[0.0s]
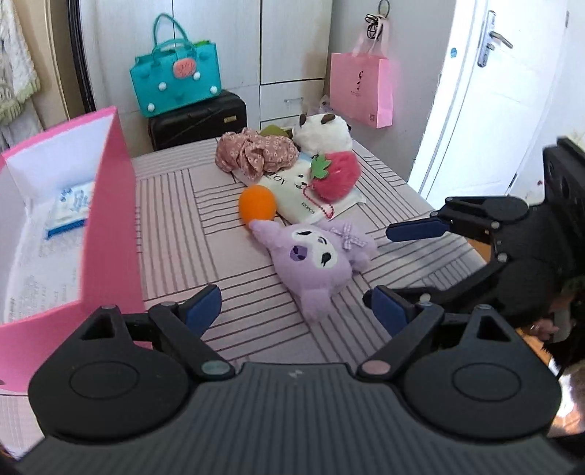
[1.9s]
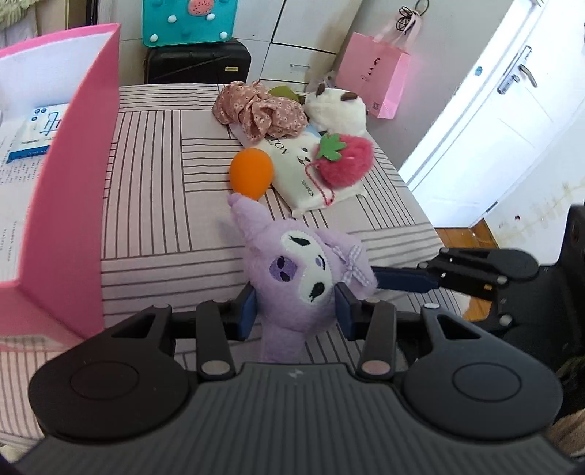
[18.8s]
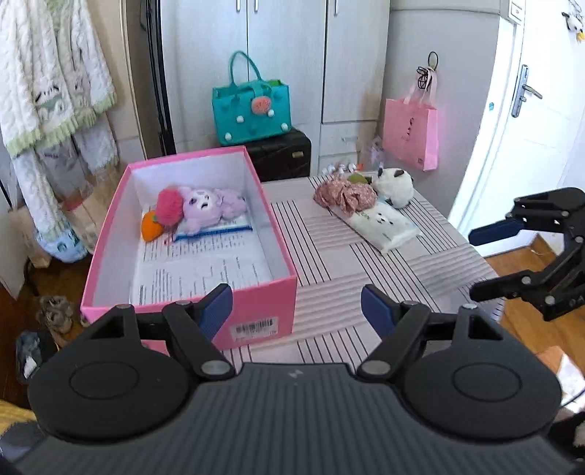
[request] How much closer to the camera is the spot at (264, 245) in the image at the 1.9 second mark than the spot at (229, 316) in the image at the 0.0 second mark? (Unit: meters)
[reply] 0.059 m.
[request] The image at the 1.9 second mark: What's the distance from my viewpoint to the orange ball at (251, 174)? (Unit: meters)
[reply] 0.226 m.
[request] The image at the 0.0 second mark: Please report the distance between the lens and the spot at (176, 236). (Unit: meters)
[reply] 0.272 m.
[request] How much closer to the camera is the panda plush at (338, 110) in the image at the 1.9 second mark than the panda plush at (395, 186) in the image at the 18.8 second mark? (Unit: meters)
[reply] 0.172 m.
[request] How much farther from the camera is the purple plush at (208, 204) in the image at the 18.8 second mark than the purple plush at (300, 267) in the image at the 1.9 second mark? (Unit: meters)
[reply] 0.257 m.
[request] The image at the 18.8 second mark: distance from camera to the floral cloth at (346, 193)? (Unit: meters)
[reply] 0.435 m.
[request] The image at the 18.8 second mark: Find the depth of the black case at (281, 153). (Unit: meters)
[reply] 1.048 m.
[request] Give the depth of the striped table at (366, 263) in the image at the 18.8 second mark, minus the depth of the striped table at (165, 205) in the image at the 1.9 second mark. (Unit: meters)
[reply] 0.178 m.
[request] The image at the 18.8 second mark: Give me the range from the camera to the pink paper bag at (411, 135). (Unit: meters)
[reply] 1.037 m.
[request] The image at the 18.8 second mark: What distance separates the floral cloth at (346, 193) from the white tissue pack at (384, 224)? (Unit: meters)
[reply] 0.081 m.
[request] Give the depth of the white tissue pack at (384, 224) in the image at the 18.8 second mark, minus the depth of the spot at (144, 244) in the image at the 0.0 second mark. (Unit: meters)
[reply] 0.172 m.
